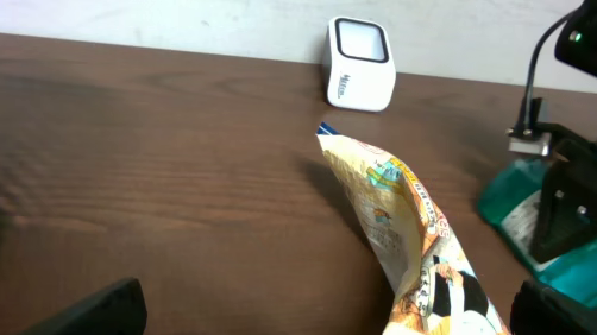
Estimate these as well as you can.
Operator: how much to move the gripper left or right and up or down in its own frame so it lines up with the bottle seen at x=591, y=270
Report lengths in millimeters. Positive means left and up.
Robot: (-207, -133)
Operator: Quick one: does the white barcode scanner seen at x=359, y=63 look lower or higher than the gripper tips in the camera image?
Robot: higher
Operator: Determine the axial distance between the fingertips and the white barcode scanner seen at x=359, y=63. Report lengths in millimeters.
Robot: 427
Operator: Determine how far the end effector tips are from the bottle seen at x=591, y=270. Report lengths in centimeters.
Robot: 29.5
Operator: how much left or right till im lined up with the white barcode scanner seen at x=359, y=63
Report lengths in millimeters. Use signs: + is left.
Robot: -42
